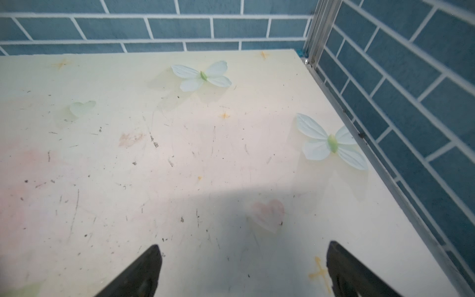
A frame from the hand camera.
[INFO] the yellow cross at [322, 273] lateral offset from jaws: 8 centimeters right
[INFO] gripper-frame up/down to the yellow cross at [322, 273]: 7 centimeters down
[INFO] the yellow cross at [322, 273] along-axis offset from the gripper tips: 3 centimeters
